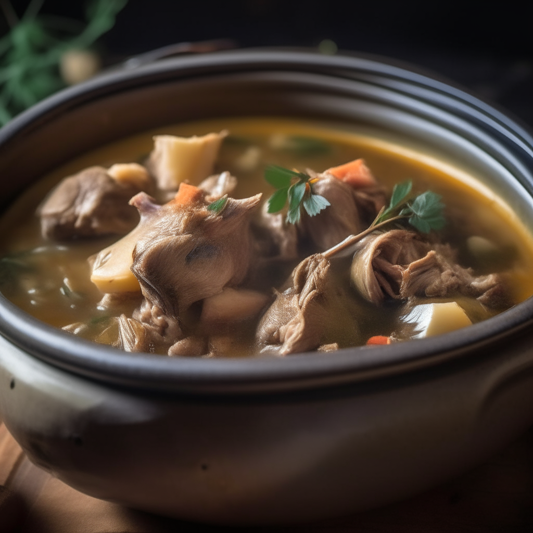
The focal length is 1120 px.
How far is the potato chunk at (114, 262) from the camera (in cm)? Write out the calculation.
Endpoints: (139, 224), (139, 290)
Actual size ≈ 2.5 cm
Size in the image = 290 - 224 = 66 px
Depth = focal length × actual size / size in the image = 1120 × 2.5 / 66 = 42.4 cm
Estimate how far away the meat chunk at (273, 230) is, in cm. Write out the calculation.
Endpoints: (259, 209), (297, 255)
Actual size ≈ 2.3 cm
Size in the image = √((297 - 259)² + (255 - 209)²) = 60 px
Depth = focal length × actual size / size in the image = 1120 × 2.3 / 60 = 42.9 cm
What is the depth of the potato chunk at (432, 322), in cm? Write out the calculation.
Endpoints: (403, 322), (462, 308)
Actual size ≈ 2.2 cm
Size in the image = √((462 - 403)² + (322 - 308)²) = 61 px
Depth = focal length × actual size / size in the image = 1120 × 2.2 / 61 = 40.4 cm
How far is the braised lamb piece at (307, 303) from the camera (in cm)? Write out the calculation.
Endpoints: (255, 332), (359, 332)
Actual size ≈ 3.7 cm
Size in the image = 359 - 255 = 104 px
Depth = focal length × actual size / size in the image = 1120 × 3.7 / 104 = 39.8 cm
